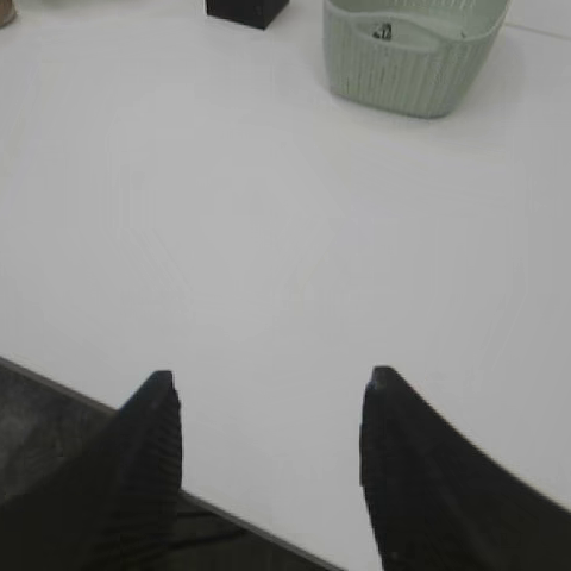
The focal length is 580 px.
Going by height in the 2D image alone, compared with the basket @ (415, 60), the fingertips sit lower.
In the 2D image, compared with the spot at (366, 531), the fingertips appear higher.
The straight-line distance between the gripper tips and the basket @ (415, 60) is 42.8cm.
